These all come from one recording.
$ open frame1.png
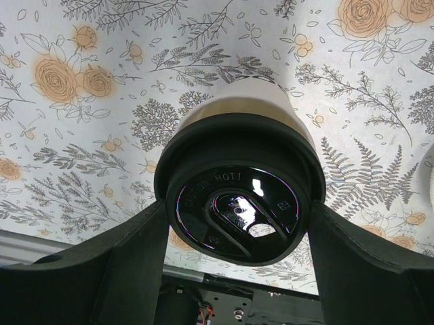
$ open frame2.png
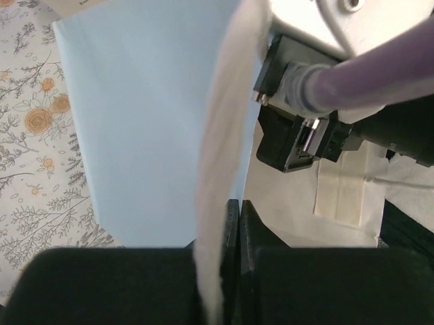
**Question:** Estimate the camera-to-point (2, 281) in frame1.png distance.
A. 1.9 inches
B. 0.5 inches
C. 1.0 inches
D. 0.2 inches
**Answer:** A

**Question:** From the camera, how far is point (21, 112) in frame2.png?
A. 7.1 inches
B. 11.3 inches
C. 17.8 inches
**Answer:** C

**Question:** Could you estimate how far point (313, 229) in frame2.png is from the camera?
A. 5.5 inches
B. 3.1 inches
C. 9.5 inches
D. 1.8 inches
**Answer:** C

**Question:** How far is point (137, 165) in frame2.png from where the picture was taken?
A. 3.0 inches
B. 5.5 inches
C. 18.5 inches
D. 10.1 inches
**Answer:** D

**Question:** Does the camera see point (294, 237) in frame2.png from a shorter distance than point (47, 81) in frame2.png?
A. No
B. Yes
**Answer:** B

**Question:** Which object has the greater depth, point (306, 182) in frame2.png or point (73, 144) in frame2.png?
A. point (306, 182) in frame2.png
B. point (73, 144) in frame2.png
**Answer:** B

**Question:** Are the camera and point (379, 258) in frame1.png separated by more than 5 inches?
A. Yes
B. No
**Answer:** B

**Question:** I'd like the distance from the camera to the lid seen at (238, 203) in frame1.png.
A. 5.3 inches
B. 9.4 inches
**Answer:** A

